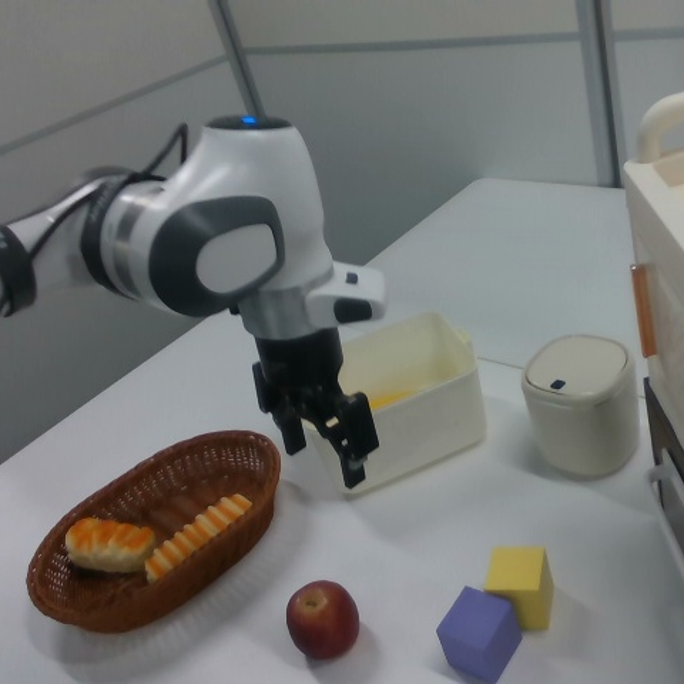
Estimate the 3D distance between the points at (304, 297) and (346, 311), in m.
0.039
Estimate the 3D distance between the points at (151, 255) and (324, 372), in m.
0.205
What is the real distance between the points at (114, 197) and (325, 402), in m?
0.251
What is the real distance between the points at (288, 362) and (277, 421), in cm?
12.5
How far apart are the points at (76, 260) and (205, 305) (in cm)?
12.2
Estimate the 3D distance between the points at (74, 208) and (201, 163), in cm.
11.2
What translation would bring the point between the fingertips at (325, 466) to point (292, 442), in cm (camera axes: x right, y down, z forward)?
-3.6, -2.2, 1.8
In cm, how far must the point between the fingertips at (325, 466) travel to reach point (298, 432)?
4.9
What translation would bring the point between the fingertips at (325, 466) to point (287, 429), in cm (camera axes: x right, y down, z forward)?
-4.0, -3.6, 0.8
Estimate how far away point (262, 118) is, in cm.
70.0
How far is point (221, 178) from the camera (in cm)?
65.0
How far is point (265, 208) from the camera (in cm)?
66.7
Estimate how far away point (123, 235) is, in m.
0.639
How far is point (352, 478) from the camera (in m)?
0.818
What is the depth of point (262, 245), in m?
0.663
